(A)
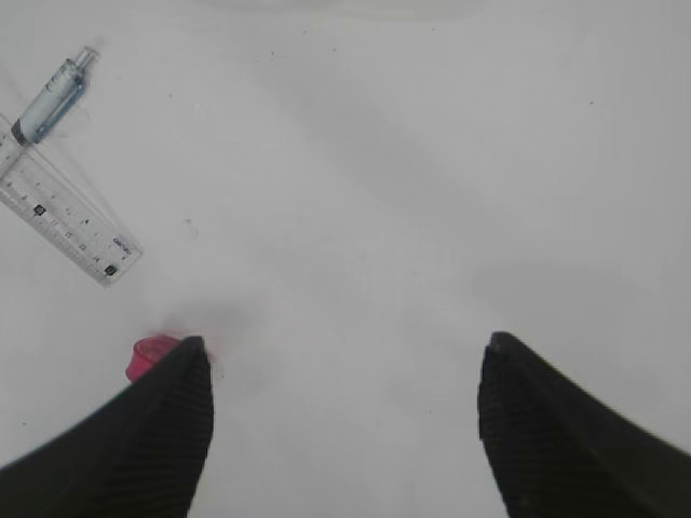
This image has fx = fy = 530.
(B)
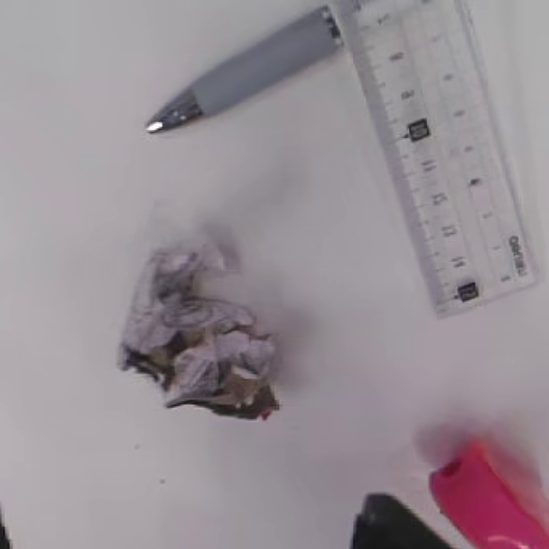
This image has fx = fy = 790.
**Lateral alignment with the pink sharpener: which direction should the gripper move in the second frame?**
right

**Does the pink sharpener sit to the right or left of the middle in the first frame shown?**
left

